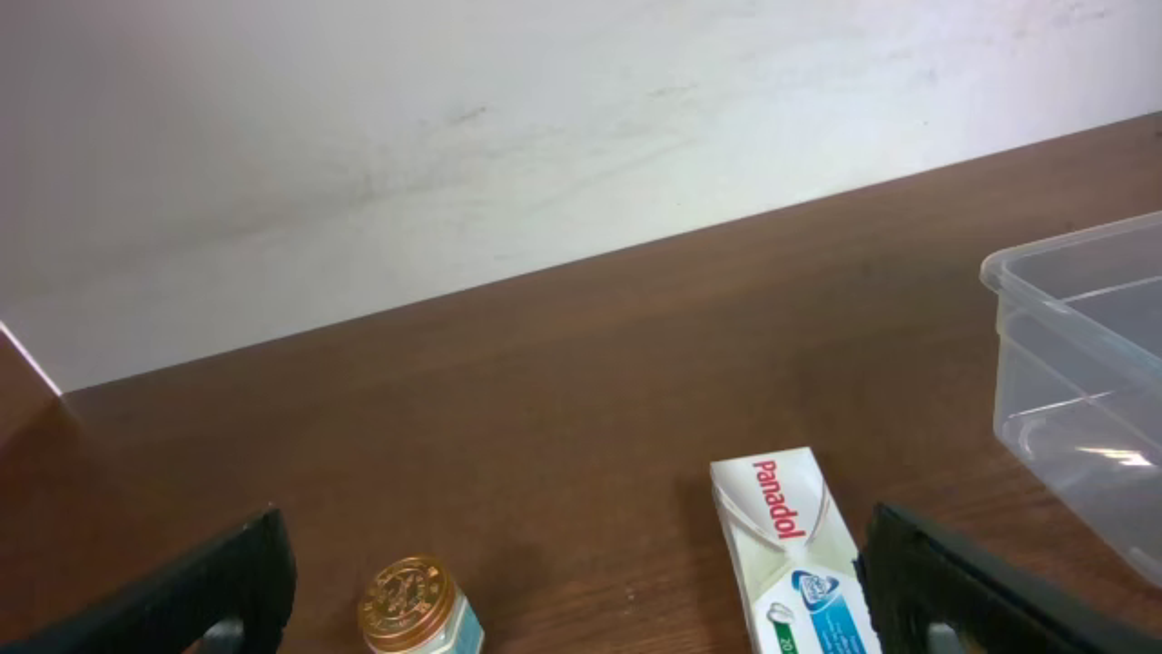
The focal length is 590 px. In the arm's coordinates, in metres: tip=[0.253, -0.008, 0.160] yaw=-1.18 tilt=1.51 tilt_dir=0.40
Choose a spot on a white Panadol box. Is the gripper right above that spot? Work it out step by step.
White Panadol box: at (788, 538)
Going straight down, the gripper lands: below the picture
Error right in the picture ≈ 0.059 m
Error up in the picture ≈ 0.107 m
Picture right, in the arm's axes = (cos(yaw), sin(yaw)) = (cos(-1.18), sin(-1.18)) = (0.381, -0.925)
Picture up, in the arm's axes = (-sin(yaw), cos(yaw)) = (0.925, 0.381)
Move = error right · picture right + error up · picture up = 0.059 · (0.381, -0.925) + 0.107 · (0.925, 0.381) = (0.121, -0.014) m
Target = tip + move = (0.253, -0.008) + (0.121, -0.014) = (0.374, -0.022) m
Distance to move = √(0.121² + (-0.014)²) = 0.122 m
Lined up (within 0.02 m)? 0.122 ≥ 0.02, so no
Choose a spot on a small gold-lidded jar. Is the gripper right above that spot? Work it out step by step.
Small gold-lidded jar: at (418, 618)
Going straight down, the gripper lands: below the picture
Error right in the picture ≈ -0.092 m
Error up in the picture ≈ 0.079 m
Picture right, in the arm's axes = (cos(yaw), sin(yaw)) = (cos(-1.18), sin(-1.18)) = (0.381, -0.925)
Picture up, in the arm's axes = (-sin(yaw), cos(yaw)) = (0.925, 0.381)
Move = error right · picture right + error up · picture up = -0.092 · (0.381, -0.925) + 0.079 · (0.925, 0.381) = (0.038, 0.115) m
Target = tip + move = (0.253, -0.008) + (0.038, 0.115) = (0.291, 0.107) m
Distance to move = √(0.038² + 0.115²) = 0.121 m
Lined up (within 0.02 m)? 0.121 ≥ 0.02, so no
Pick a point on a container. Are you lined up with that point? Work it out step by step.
Container: at (1075, 282)
Going straight down, the gripper lands: below the picture
Error right in the picture ≈ 0.220 m
Error up in the picture ≈ 0.185 m
Picture right, in the arm's axes = (cos(yaw), sin(yaw)) = (cos(-1.18), sin(-1.18)) = (0.381, -0.925)
Picture up, in the arm's axes = (-sin(yaw), cos(yaw)) = (0.925, 0.381)
Move = error right · picture right + error up · picture up = 0.220 · (0.381, -0.925) + 0.185 · (0.925, 0.381) = (0.255, -0.133) m
Target = tip + move = (0.253, -0.008) + (0.255, -0.133) = (0.508, -0.141) m
Distance to move = √(0.255² + (-0.133)²) = 0.288 m
Lined up (within 0.02 m)? 0.288 ≥ 0.02, so no
